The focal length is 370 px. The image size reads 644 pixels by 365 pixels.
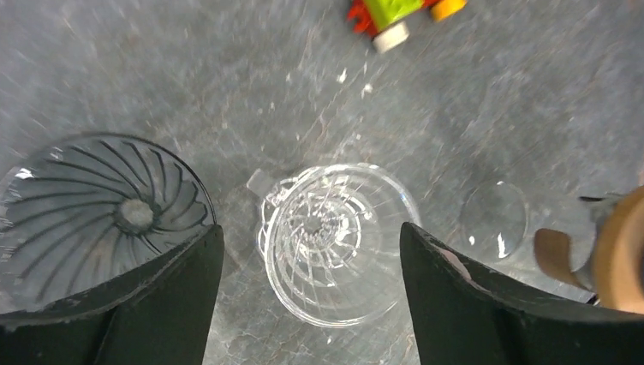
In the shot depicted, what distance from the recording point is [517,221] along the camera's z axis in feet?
1.246

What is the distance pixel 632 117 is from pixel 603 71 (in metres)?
0.068

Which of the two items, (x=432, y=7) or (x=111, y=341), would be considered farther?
(x=432, y=7)

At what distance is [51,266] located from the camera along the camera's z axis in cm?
25.5

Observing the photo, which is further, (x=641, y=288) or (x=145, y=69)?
(x=145, y=69)

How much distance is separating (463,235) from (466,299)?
0.297 meters

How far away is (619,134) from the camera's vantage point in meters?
0.416

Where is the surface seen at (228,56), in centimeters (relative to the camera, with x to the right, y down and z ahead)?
(-7.2, -9.7, 28.2)

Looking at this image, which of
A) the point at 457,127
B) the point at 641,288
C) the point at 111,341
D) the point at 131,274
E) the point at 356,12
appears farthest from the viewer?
the point at 457,127

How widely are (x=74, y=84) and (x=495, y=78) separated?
357mm

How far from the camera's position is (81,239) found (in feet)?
0.850

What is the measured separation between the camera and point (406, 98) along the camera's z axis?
1.086ft

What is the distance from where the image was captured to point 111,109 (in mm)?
260

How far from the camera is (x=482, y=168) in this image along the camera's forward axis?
0.362 meters

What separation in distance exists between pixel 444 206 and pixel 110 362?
32.5 cm

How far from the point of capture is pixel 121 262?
26.8 centimetres

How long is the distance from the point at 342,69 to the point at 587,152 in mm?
291

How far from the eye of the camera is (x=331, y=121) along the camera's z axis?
0.311m

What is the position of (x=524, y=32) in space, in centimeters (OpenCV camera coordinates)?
(19.9, -14.8, 36.7)

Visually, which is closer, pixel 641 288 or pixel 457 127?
pixel 641 288

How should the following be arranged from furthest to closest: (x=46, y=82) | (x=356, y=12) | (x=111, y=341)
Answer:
1. (x=356, y=12)
2. (x=46, y=82)
3. (x=111, y=341)

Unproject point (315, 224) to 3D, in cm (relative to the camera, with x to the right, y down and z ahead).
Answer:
(-0.5, 3.5, 30.5)

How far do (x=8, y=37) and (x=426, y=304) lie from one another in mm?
300
